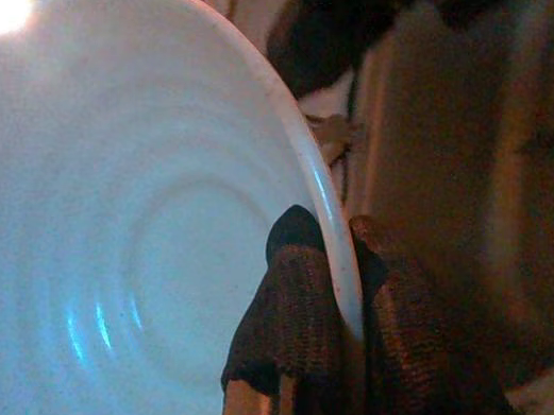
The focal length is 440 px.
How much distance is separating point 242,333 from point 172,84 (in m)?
0.082

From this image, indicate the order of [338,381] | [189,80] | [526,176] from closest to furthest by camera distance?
[338,381] < [189,80] < [526,176]

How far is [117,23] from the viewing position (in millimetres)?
111

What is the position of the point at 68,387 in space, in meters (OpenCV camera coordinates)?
(-0.077, 0.067, 0.163)

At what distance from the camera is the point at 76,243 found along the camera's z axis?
166mm

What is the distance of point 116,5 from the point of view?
103 mm

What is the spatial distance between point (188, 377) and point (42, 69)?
0.109 meters

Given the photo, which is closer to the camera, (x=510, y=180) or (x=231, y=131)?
(x=231, y=131)

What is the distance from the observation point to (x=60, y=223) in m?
0.164

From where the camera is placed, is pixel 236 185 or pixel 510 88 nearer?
pixel 236 185

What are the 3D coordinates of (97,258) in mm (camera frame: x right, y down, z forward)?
(-67, 19, 165)

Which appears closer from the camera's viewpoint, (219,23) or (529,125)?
(219,23)

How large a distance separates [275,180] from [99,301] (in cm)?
9.6

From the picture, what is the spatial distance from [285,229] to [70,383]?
12.9 centimetres

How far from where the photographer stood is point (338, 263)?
68mm

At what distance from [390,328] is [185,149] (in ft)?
0.308

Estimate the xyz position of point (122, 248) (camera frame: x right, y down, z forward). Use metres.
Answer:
(-0.057, 0.015, 0.162)

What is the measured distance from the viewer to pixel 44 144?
0.152 metres

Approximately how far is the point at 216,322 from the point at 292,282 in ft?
0.268

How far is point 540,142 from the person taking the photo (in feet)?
1.499

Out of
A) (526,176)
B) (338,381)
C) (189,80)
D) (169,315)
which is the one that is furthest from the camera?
(526,176)

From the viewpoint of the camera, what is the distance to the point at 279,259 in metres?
0.072

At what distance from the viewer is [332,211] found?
0.068 m
